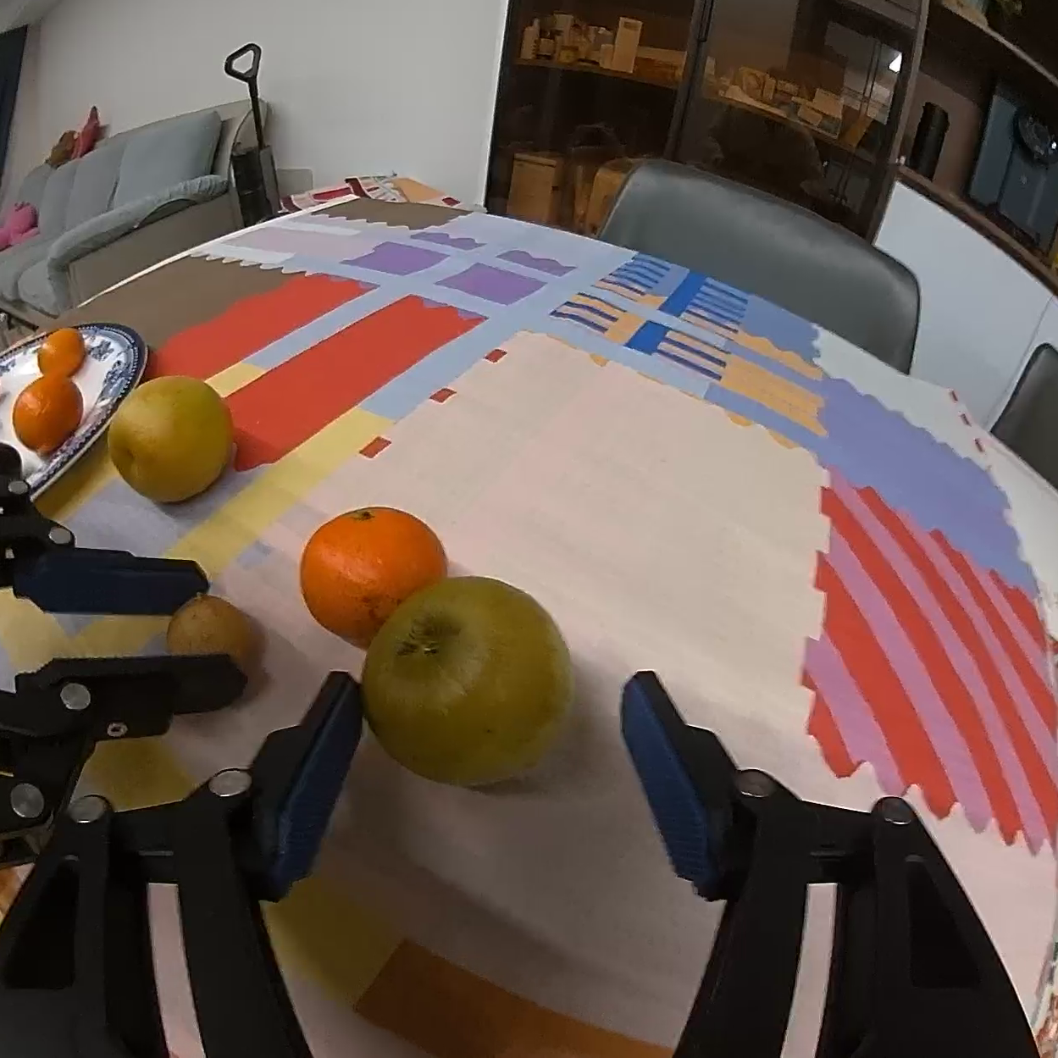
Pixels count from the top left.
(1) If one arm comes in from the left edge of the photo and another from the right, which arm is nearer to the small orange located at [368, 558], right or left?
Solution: Left
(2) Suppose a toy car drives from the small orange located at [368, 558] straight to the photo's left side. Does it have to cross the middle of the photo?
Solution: No
